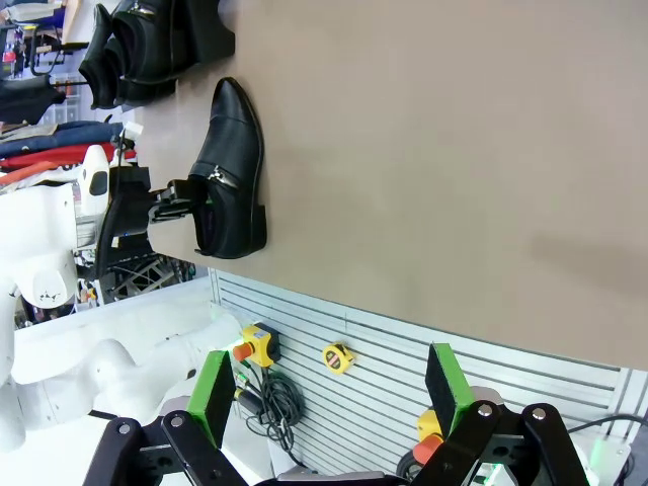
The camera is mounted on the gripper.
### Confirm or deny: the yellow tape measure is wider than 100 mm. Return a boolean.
false

